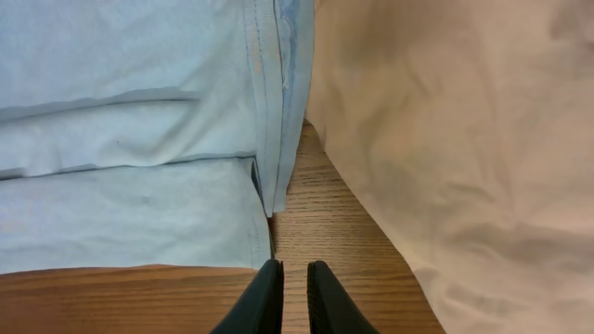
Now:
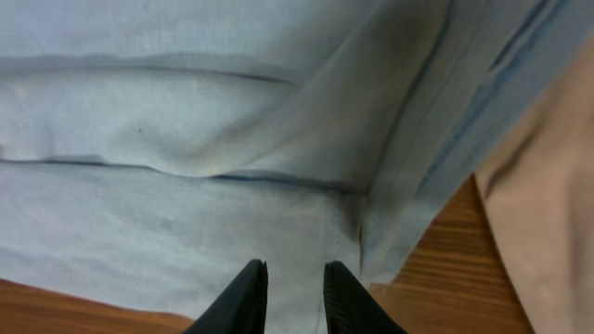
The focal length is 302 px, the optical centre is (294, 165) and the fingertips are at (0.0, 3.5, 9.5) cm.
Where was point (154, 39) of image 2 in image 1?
[116, 85]
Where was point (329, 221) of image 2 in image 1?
[238, 176]
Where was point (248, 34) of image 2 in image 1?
[172, 75]
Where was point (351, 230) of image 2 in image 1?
[250, 179]
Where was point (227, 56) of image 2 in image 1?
[162, 89]
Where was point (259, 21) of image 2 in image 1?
[176, 67]
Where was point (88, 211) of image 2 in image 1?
[90, 200]
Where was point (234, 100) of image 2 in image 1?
[169, 115]
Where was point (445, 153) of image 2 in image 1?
[285, 125]
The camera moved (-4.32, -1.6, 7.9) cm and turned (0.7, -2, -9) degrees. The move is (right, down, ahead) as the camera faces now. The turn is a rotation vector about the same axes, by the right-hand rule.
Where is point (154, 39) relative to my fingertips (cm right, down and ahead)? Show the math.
Match in image 1: (116, 85)
Lens distortion: small
Corrected for the turn = (116, 85) rotated by (-0.7, 2, 9) degrees = (144, 65)
Disparity in y = 65 - 39 = 26 px
Pixels from centre = 65 - 165 = -100 px
Depth = (focal length * move down - pixels from centre * move ahead) / disparity = (302 * (-1.6) - (-100) * 7.9) / 26 = (-483.2 - (-790)) / 26 = 306.8 / 26 = 11.8 cm
Right of the camera = (x - centre x) * depth / focal length = (154 - 294) * 11.8 / 302 = -5.5 cm
Down from the camera = (y - centre y) * depth / focal length = (39 - 165) * 11.8 / 302 = -4.9 cm
From the fingertips = (right, down, depth) - fingertips = (-5.5, -4.9, 11.8) - (0.0, 3.5, 9.5) = (-5.5, -8.4, 2.3) cm
Between the fingers? no
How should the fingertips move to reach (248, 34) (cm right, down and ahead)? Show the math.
Match in image 1: (172, 75)
Lens distortion: small
Corrected for the turn = (172, 75) rotated by (-0.7, 2, 9) degrees = (199, 63)
Disparity in x = 199 - 248 = -49 px
Pixels from centre = 199 - 294 = -95 px
Depth = (focal length * move right - pixels from centre * move ahead) / disparity = (302 * (-4.32) - (-95) * 7.9) / (-49) = (-1304.64 - (-750.5)) / (-49) = -554.14 / (-49) = 11.3 cm
Right of the camera = (x - centre x) * depth / focal length = (248 - 294) * 11.3 / 302 = -1.7 cm
Down from the camera = (y - centre y) * depth / focal length = (34 - 165) * 11.3 / 302 = -4.9 cm
From the fingertips = (right, down, depth) - fingertips = (-1.7, -4.9, 11.3) - (0.0, 3.5, 9.5) = (-1.7, -8.4, 1.8) cm
Between the fingers? no
